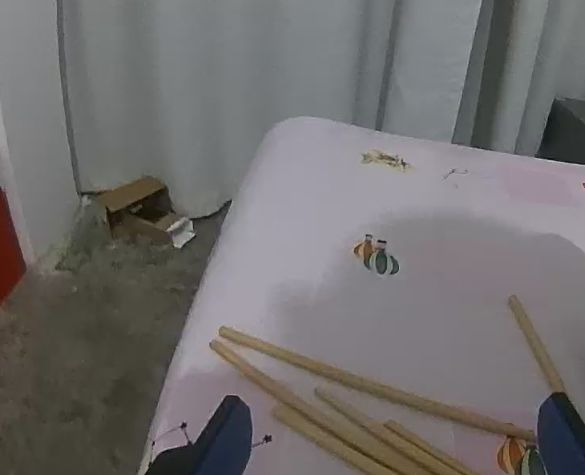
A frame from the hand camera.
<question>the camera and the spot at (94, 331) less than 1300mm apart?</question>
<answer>Yes.</answer>
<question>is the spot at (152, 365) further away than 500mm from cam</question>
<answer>Yes.</answer>
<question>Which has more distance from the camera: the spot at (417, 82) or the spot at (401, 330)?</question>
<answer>It would be the spot at (417, 82).</answer>
